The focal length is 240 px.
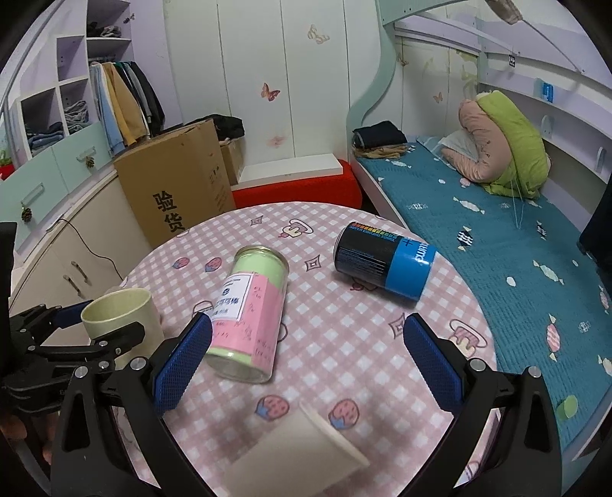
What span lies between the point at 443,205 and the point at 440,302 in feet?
2.751

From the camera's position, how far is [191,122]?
4.201 ft

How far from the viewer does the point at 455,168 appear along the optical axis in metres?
1.182

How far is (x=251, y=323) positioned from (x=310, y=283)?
122mm

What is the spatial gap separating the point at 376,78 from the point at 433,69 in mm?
498

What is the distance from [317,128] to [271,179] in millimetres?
513

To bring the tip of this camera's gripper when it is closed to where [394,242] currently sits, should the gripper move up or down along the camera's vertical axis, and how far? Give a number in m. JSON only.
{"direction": "up", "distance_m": 0.044}

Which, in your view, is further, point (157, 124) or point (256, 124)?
point (256, 124)

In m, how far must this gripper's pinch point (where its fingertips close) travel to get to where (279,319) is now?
0.106

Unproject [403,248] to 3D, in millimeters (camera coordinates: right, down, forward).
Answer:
(103, 0, 235)

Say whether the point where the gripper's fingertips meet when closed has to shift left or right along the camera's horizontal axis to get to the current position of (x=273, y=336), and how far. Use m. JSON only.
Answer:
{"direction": "left", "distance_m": 0.030}

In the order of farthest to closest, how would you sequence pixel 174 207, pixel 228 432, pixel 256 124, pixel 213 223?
pixel 256 124 > pixel 174 207 > pixel 213 223 > pixel 228 432

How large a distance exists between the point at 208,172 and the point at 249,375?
0.954 meters

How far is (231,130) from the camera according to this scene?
1239 millimetres

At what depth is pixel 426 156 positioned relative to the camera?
4.420 ft

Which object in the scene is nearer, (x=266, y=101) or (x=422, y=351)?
(x=422, y=351)

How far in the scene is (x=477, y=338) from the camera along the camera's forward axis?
0.200 metres

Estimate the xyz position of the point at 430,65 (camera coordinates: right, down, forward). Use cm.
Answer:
(90.0, -132.2, 113.0)

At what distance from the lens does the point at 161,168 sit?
823 mm

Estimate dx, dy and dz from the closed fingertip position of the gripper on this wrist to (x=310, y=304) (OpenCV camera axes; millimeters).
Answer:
(5, 29, 147)

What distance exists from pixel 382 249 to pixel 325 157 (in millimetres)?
1426

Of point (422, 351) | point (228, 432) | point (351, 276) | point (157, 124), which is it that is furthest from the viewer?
point (157, 124)

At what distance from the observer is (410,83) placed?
124.8 centimetres

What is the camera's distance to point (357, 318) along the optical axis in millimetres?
252

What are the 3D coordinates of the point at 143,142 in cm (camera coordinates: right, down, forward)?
(-88.0, -57.9, 96.7)

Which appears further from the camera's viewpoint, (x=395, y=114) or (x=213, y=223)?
(x=395, y=114)

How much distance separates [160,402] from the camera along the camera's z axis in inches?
2.20
